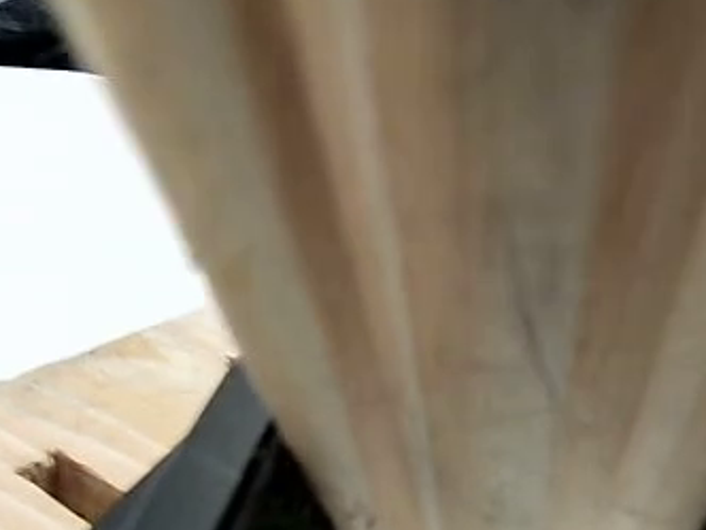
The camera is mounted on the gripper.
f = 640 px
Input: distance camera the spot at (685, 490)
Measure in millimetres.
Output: Estimated at 55mm.
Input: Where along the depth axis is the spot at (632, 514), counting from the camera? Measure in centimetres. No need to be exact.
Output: Roughly 6cm.
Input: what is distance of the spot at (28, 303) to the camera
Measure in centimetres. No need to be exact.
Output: 31cm or so.
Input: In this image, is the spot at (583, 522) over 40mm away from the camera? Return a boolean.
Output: True
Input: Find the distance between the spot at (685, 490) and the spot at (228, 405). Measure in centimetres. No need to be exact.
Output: 5cm
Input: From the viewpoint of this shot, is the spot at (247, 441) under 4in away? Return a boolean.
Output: True
